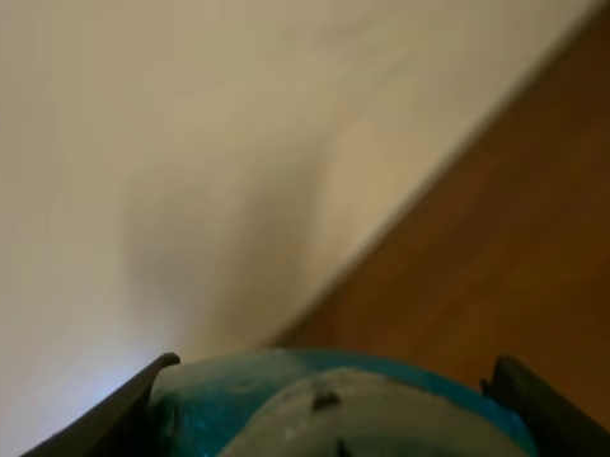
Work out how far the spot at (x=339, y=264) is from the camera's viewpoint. 42.7 centimeters
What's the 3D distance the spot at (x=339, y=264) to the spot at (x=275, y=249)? 8.4 centimeters
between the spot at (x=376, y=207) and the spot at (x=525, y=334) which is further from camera the spot at (x=376, y=207)
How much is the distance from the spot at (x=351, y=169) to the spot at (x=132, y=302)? 20.8 centimeters
